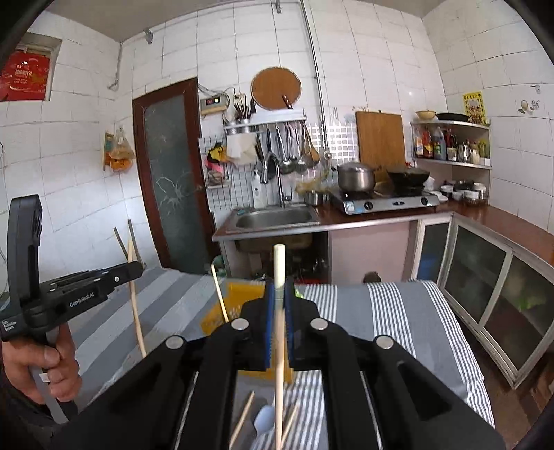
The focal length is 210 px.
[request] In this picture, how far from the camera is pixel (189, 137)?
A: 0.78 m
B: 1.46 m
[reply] B
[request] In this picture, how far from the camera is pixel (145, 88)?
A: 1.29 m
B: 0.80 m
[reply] A
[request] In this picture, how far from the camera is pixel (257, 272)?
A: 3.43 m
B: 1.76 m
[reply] B
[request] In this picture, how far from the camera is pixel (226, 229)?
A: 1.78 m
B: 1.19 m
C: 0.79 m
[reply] B
